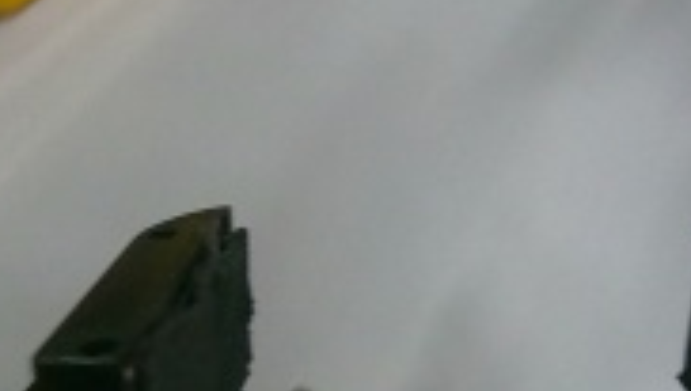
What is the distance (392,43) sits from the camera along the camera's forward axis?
219mm

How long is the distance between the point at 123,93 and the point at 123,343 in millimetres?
136

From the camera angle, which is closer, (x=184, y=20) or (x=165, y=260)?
(x=165, y=260)

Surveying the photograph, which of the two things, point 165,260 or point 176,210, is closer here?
point 165,260

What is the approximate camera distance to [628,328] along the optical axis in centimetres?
17.5

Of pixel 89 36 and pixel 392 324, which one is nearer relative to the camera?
pixel 392 324

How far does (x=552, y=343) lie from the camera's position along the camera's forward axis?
170 millimetres

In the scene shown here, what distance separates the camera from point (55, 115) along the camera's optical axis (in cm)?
18.9

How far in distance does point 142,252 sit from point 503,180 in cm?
12.3

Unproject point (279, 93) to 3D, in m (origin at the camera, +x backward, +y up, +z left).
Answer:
(-0.203, 0.025, 0.016)

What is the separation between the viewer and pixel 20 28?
8.05 inches

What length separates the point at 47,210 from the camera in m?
0.17

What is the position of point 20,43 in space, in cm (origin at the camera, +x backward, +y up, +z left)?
(-20.1, 3.6, 7.7)

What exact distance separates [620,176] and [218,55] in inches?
4.11

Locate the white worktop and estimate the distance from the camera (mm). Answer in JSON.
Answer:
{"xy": [537, 74], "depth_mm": 219}

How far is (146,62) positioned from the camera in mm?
203

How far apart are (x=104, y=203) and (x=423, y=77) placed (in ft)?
0.28

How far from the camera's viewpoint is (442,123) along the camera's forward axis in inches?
8.03
